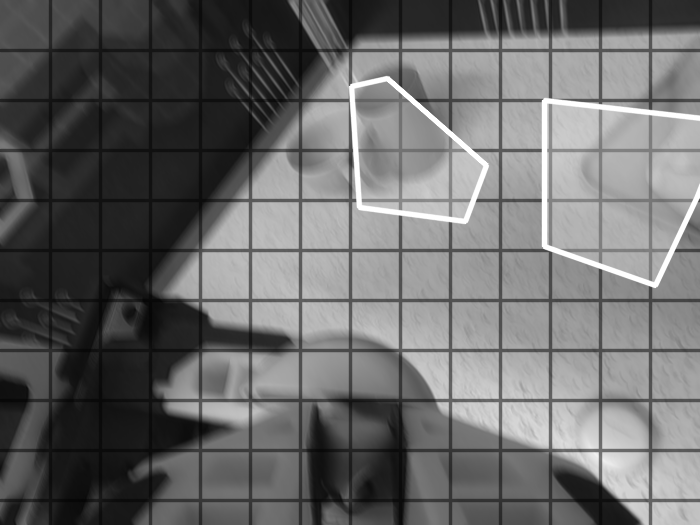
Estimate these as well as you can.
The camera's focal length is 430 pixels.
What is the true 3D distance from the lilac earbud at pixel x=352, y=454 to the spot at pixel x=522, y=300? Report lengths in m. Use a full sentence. The actual distance between the lilac earbud at pixel x=352, y=454 and the spot at pixel x=522, y=300 is close to 0.364 metres.
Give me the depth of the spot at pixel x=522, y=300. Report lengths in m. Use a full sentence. The photo places the spot at pixel x=522, y=300 at a depth of 0.409 metres.
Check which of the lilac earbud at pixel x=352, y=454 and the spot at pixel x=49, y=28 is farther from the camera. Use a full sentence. When the lilac earbud at pixel x=352, y=454 and the spot at pixel x=49, y=28 are compared by camera distance, the farther is the spot at pixel x=49, y=28.
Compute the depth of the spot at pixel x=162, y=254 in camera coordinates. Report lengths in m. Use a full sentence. Relative to the camera, the spot at pixel x=162, y=254 sits at a depth of 0.732 metres.
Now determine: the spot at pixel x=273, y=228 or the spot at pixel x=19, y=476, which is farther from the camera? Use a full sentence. For the spot at pixel x=273, y=228 versus the spot at pixel x=19, y=476, the deeper object is the spot at pixel x=273, y=228.
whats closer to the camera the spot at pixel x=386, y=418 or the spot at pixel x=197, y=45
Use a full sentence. Comparing how far the spot at pixel x=386, y=418 and the spot at pixel x=197, y=45 are from the camera, the nearer is the spot at pixel x=386, y=418.
